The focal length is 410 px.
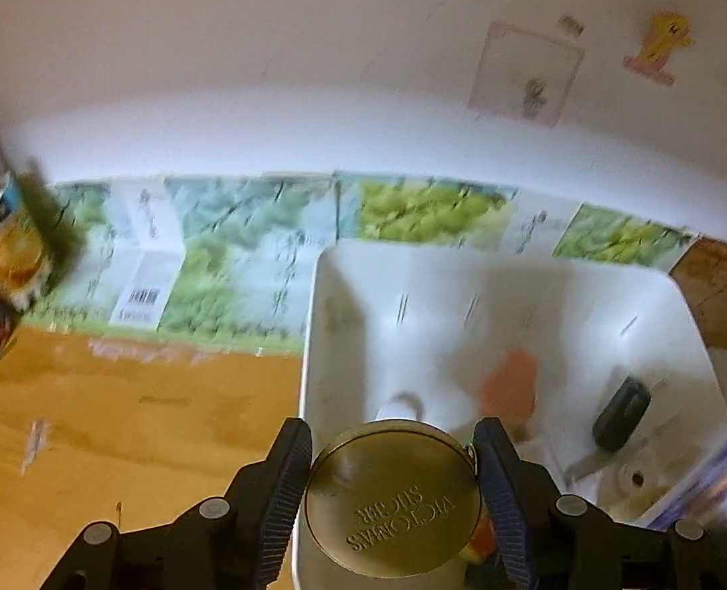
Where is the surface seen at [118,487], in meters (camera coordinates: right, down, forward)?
(-0.188, 0.141, 0.245)

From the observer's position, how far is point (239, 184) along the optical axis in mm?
327

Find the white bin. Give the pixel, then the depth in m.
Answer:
(335, 304), 0.319 m

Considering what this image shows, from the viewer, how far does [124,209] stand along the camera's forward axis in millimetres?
349

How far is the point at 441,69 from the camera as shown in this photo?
24.6cm

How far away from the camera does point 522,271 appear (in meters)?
0.300

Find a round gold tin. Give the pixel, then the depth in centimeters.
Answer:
(392, 498), 9.9 centimeters

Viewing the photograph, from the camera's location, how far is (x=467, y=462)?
101mm

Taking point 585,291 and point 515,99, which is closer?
point 515,99

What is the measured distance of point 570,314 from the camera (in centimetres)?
33.5

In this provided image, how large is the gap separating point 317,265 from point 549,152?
19.9cm

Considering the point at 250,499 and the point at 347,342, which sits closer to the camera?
the point at 250,499

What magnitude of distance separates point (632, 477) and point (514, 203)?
0.245m

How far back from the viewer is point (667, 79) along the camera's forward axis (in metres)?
0.214

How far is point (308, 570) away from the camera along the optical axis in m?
0.172

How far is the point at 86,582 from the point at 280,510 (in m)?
0.047

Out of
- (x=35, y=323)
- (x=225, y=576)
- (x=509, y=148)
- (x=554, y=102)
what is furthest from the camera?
(x=35, y=323)

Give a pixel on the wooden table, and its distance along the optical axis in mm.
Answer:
(88,445), 262 mm

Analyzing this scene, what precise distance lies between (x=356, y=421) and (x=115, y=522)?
20.4 cm

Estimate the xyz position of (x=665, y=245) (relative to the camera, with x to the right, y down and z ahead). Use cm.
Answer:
(30.4, -5.7, 33.3)
